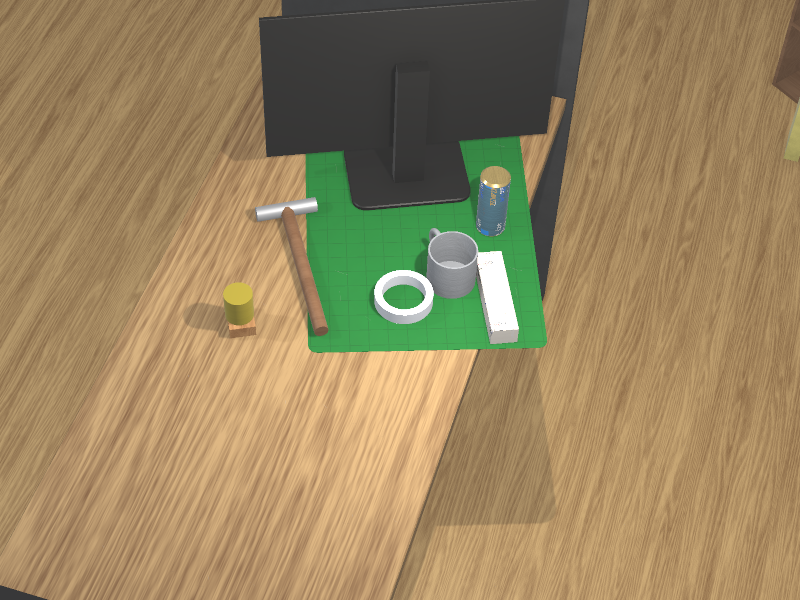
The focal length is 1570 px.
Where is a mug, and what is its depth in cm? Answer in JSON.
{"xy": [451, 263], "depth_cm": 278.1}
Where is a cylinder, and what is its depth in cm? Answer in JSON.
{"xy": [238, 303], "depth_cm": 261.6}
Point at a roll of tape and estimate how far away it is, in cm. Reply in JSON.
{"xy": [403, 313], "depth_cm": 268.0}
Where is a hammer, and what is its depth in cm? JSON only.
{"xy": [298, 253], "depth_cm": 275.9}
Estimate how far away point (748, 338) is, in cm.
352.3
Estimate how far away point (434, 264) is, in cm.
268.8
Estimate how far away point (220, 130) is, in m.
3.898
